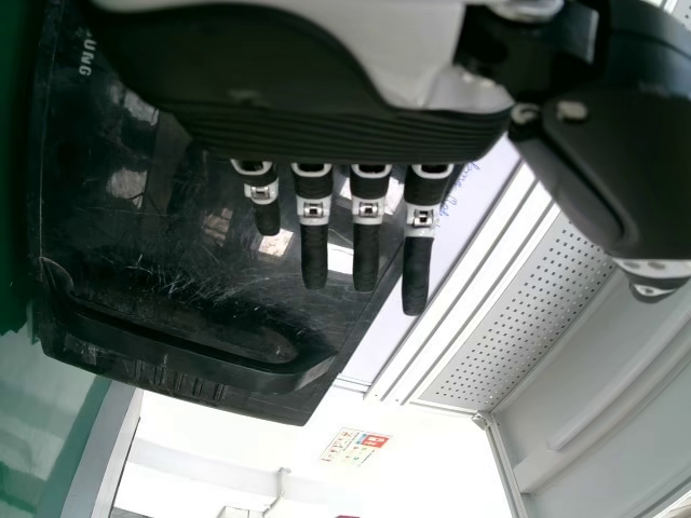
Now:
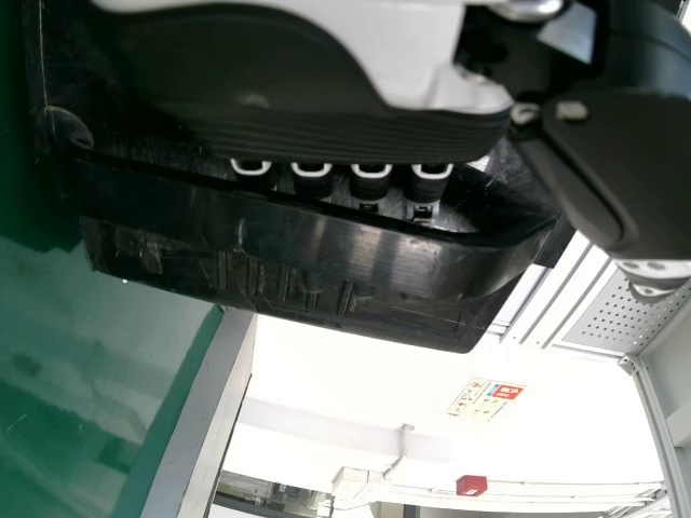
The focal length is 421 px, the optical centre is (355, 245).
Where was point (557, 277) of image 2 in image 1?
[410, 349]
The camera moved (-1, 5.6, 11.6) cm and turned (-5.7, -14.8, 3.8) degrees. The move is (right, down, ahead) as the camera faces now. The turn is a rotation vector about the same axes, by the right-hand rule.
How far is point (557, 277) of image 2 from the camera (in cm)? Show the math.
In image 1: (410, 349)
Lens distortion: too large to triangulate
Depth ≈ 61.6 cm
